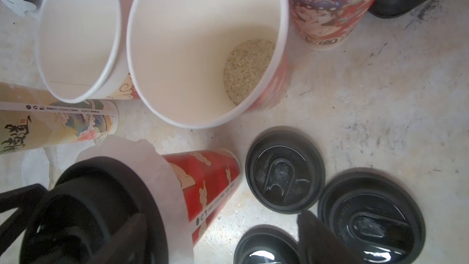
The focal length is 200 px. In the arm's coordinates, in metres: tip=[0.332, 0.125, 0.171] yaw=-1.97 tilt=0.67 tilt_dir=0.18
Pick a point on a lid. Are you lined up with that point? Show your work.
Lid: at (285, 165)
Going straight down, the gripper lands at: (272, 174)
Offset right in the image ≈ 0.013 m
Offset up in the image ≈ 0.010 m
Image right, in the arm's axes = (cos(yaw), sin(yaw)) = (cos(-1.97), sin(-1.97)) = (-0.389, -0.921)
Image up, in the arm's axes = (-sin(yaw), cos(yaw)) = (0.921, -0.389)
Move = offset right * image right + offset up * image up = 0.013 * (-0.389, -0.921) + 0.010 * (0.921, -0.389) = (0.004, -0.016) m
New position = tip + move = (0.332, 0.125) + (0.004, -0.016) = (0.336, 0.109) m
Length of the move = sqrt(0.004^2 + (-0.016)^2) = 0.016 m
Lined up (within 0.02 m)? 0.016 < 0.02, so yes
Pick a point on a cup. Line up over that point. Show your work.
Cup: at (211, 0)
Going straight down, the gripper lands at: (272, 174)
Offset right in the image ≈ -0.018 m
Offset up in the image ≈ 0.124 m
Image right, in the arm's axes = (cos(yaw), sin(yaw)) = (cos(-1.97), sin(-1.97)) = (-0.389, -0.921)
Image up, in the arm's axes = (-sin(yaw), cos(yaw)) = (0.921, -0.389)
Move = offset right * image right + offset up * image up = -0.018 * (-0.389, -0.921) + 0.124 * (0.921, -0.389) = (0.121, -0.032) m
New position = tip + move = (0.332, 0.125) + (0.121, -0.032) = (0.453, 0.093) m
Length of the move = sqrt(0.121^2 + (-0.032)^2) = 0.125 m
Lined up to begin with (within 0.02 m)? 0.125 >= 0.02, so no
